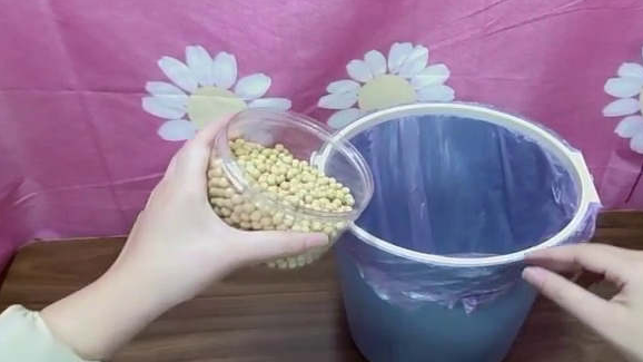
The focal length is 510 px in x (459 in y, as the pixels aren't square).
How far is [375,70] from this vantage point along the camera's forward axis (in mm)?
668

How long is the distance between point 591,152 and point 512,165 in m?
0.265

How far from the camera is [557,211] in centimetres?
48.6

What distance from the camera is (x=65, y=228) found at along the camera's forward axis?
0.828m

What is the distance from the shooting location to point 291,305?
704mm

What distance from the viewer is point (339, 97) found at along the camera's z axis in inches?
27.10

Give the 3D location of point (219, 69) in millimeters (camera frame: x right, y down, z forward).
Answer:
(-121, -148, 632)

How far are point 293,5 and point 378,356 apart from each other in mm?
448

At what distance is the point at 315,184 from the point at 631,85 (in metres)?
0.522

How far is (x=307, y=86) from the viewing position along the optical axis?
650 mm

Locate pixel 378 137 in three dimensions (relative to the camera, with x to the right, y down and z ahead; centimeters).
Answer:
(6.5, -5.5, 57.8)

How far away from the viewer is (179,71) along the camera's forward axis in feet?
2.102

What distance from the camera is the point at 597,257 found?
1.054 feet

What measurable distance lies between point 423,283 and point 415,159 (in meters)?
0.222

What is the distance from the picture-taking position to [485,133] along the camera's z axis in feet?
1.901

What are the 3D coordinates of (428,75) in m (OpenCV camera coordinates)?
(0.144, -0.156, 0.669)

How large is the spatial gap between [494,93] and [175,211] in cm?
49.3
